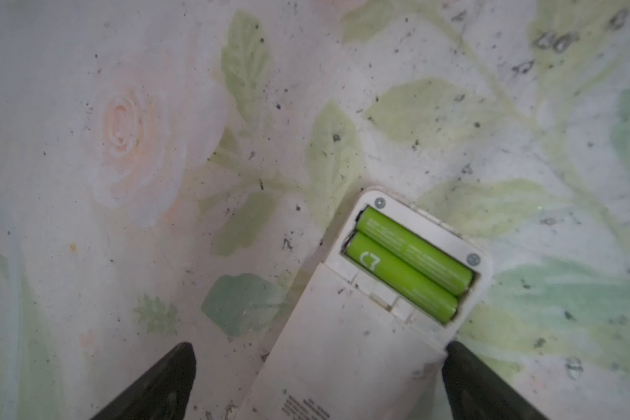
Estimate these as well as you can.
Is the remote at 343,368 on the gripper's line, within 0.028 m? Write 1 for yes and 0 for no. 1
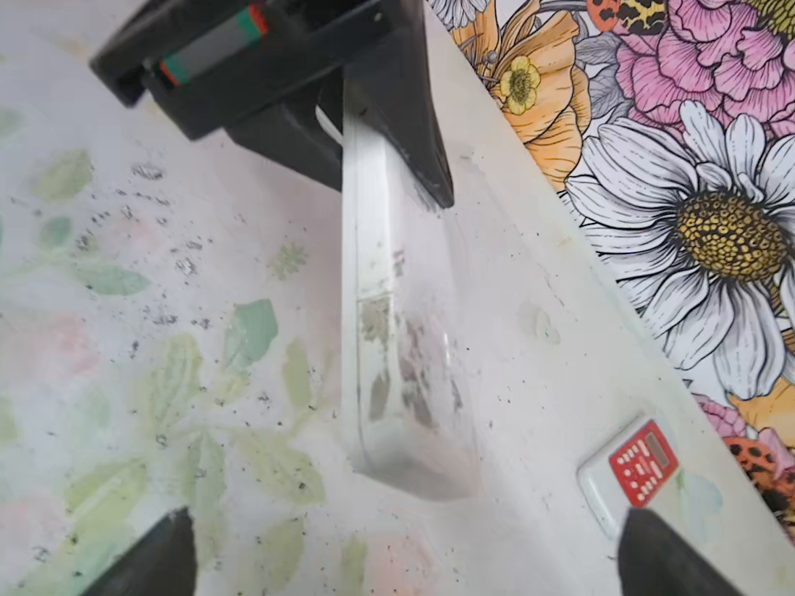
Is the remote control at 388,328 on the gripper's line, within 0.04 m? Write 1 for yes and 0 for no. 1
